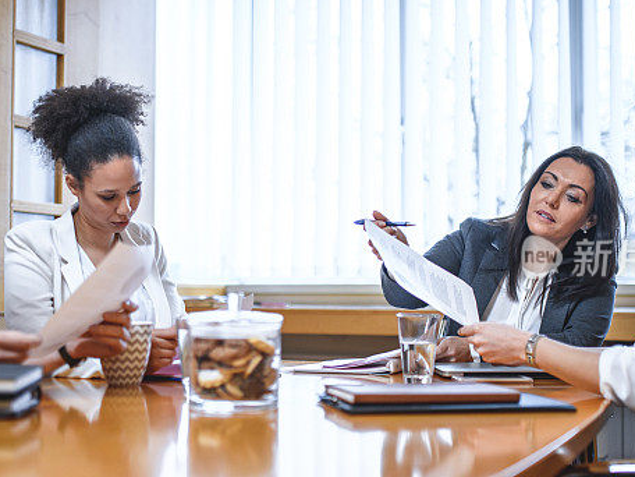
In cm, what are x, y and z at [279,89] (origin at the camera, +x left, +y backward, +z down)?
(18, -395, -68)

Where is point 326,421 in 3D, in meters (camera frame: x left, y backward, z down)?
(-0.01, -1.15, 0.24)

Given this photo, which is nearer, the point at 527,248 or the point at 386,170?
the point at 527,248

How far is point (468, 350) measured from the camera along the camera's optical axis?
213 centimetres

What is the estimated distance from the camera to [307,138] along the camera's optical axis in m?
3.92

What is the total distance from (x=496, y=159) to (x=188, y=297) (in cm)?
144

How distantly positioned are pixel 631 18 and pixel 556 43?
289 mm

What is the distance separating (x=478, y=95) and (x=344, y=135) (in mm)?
599

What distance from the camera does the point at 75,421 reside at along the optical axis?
110cm

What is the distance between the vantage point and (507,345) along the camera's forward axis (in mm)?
1663

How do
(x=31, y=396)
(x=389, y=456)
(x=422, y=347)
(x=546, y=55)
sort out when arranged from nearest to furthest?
(x=389, y=456), (x=31, y=396), (x=422, y=347), (x=546, y=55)

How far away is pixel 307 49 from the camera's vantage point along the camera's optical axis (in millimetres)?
3938

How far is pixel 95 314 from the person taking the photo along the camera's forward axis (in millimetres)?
1303

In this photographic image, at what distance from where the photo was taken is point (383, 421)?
1161 millimetres

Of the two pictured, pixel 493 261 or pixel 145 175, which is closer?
pixel 493 261

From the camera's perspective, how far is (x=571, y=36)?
3.55 m

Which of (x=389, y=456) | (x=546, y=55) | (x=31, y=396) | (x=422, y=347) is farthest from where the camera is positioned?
(x=546, y=55)

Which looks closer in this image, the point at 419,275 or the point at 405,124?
the point at 419,275

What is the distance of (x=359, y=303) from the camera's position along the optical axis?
3.77 m

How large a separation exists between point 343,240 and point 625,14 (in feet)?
4.73

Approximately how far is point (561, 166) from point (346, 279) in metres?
1.40

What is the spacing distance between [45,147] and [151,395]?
1.29 m

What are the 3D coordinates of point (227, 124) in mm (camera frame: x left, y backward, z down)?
(425, -4078, -536)
